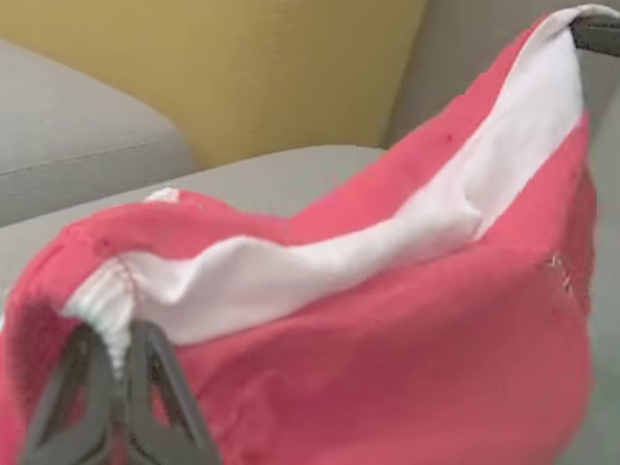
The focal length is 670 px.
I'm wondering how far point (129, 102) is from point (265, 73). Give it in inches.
Approximately 6.0 inches.
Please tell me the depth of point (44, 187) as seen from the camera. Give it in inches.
Approximately 22.9 inches.
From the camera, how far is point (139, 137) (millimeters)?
Roughly 702 millimeters.
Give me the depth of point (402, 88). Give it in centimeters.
About 97.5 centimeters from the camera.
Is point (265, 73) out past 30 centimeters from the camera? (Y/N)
Y
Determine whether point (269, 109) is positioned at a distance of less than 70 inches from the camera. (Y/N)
Y
